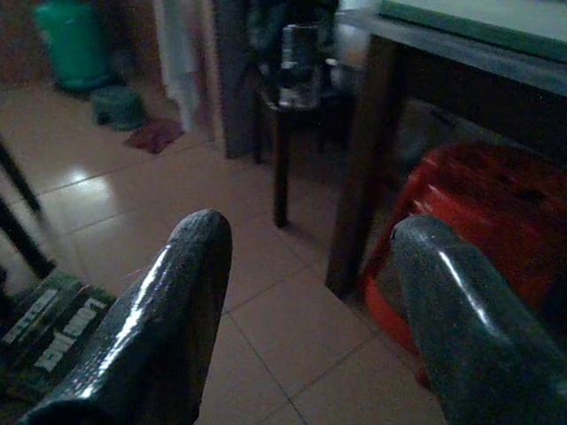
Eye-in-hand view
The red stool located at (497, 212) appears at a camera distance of 564 mm.
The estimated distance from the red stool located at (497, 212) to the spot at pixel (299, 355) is 530 mm.
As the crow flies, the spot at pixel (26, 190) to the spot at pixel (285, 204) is 792 mm.
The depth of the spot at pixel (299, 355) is 836 mm.
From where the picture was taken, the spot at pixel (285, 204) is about 1071 mm away.
